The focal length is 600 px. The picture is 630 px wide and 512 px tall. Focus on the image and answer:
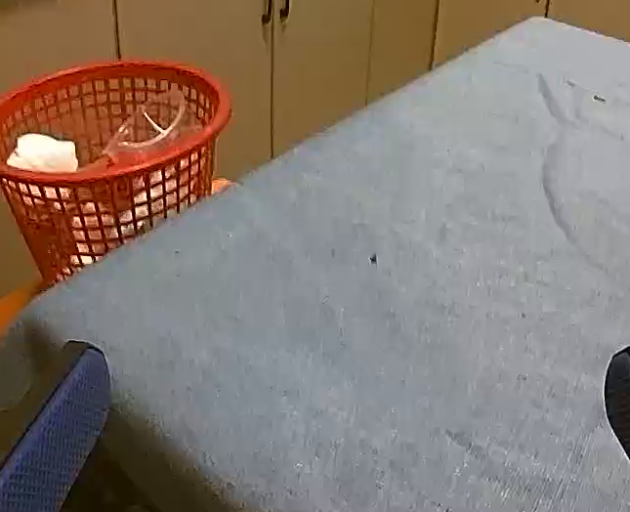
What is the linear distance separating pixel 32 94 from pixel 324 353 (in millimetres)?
382

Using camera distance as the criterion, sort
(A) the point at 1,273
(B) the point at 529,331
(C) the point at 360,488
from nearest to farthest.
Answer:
(C) the point at 360,488
(B) the point at 529,331
(A) the point at 1,273

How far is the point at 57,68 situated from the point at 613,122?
0.783m

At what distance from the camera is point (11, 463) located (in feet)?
0.247

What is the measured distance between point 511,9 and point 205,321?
5.345ft

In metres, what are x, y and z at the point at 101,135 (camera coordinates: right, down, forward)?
(-0.206, -0.110, 0.540)

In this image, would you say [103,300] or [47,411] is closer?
[47,411]

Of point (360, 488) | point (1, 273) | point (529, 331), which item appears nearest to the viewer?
point (360, 488)

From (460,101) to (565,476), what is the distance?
34.4 centimetres

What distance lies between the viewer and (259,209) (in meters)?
0.339

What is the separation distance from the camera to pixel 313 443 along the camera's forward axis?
218 mm

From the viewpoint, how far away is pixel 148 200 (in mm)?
404

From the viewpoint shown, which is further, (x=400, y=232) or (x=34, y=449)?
(x=400, y=232)

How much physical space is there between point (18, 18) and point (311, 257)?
70.3 cm

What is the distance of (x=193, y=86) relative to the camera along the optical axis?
0.494 meters

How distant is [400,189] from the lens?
1.185 ft

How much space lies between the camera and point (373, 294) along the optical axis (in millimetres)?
286

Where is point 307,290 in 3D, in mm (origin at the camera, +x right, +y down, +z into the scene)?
(-4, 17, 288)

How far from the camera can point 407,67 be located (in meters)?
1.743

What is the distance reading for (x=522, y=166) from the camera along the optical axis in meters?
0.391

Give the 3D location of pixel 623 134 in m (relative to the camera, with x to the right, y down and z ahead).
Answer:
(0.256, -0.096, 0.443)

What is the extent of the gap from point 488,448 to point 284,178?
213 mm

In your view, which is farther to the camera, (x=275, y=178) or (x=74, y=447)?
(x=275, y=178)
